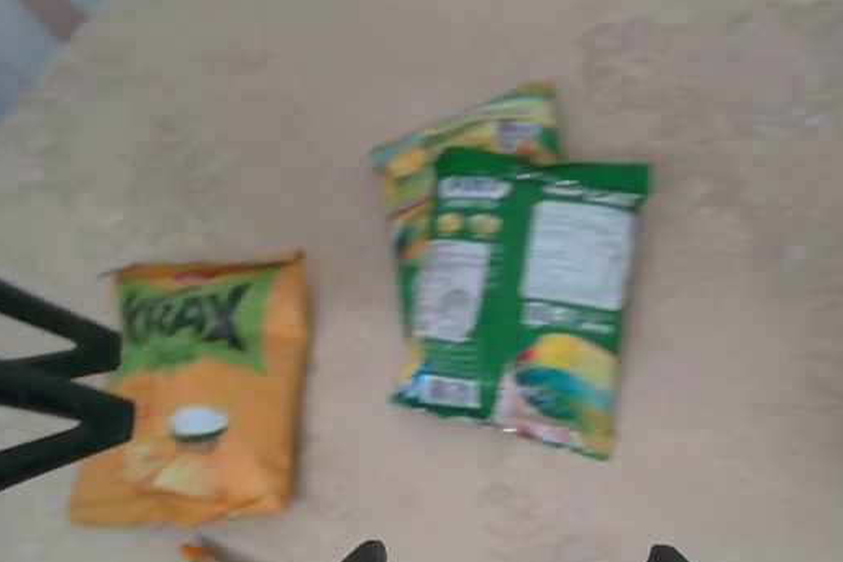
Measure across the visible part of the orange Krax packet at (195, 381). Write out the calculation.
Actual size ≈ 16.7 cm
Opposite edges: (178, 523), (210, 263)
Size in pixels = √((210 - 178)² + (523 - 263)²) = 262 px
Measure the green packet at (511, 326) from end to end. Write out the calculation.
Actual size ≈ 15.8 cm
Opposite edges: (498, 427), (534, 164)
Size in pixels = √((534 - 498)² + (427 - 164)²) = 265 px
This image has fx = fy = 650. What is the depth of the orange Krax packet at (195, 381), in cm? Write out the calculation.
Depth = focal length · actual size / size in pixels = 650 · 16.7 / 262 = 41.4 cm
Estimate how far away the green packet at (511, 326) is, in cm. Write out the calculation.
Depth = focal length · actual size / size in pixels = 650 · 15.8 / 265 = 38.8 cm
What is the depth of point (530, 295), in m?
0.370
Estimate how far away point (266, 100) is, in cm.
51.5
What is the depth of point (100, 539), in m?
0.418
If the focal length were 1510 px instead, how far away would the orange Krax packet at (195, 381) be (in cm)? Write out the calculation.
Depth = focal length · actual size / size in pixels = 1510 · 16.7 / 262 = 96.2 cm
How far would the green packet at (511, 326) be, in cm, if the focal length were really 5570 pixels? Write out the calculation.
Depth = focal length · actual size / size in pixels = 5570 · 15.8 / 265 = 332.1 cm
